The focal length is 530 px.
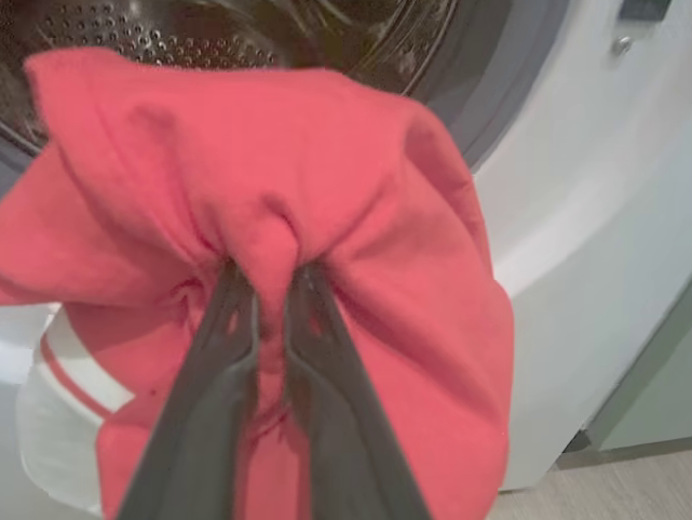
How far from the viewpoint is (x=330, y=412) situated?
0.075m

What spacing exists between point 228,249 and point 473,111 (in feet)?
0.648

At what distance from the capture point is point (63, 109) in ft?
0.287

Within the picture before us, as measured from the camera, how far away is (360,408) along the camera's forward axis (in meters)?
0.075

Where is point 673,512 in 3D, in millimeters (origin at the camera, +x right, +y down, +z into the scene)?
(328, 254, 589)

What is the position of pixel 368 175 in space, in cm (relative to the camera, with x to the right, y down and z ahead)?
(0.4, -1.6, 10.1)

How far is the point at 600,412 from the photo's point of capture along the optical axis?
1.643 ft

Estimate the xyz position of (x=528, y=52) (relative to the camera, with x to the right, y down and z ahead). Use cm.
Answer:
(8.1, -9.3, 23.9)

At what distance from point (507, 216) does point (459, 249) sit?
197 mm

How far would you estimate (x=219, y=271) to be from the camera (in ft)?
0.306

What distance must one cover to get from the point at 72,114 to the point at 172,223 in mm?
26

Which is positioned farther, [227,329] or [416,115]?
[416,115]

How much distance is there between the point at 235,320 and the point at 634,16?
242mm

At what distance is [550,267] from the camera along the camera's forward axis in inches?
12.71

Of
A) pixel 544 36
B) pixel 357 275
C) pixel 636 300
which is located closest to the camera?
pixel 357 275

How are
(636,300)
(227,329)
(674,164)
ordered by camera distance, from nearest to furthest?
(227,329) → (674,164) → (636,300)

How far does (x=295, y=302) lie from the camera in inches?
3.65

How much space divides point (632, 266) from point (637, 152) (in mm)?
83

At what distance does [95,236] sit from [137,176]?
0.063 ft

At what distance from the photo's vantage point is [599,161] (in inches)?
11.45

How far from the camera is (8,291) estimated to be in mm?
105

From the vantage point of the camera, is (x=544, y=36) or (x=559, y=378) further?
(x=559, y=378)
